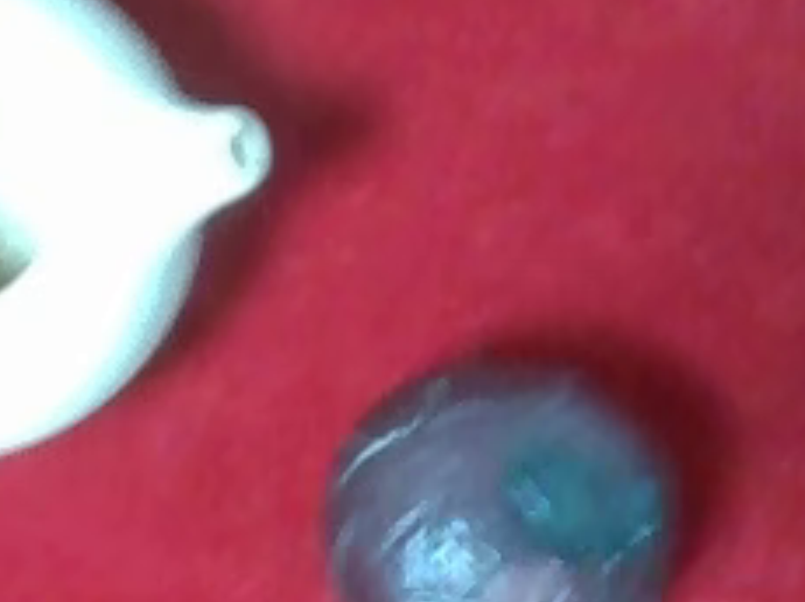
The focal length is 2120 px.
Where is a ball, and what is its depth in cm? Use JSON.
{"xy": [505, 530], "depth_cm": 33.8}
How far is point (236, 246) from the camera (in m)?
0.393
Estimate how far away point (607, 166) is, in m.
0.393
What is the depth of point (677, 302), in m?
0.390
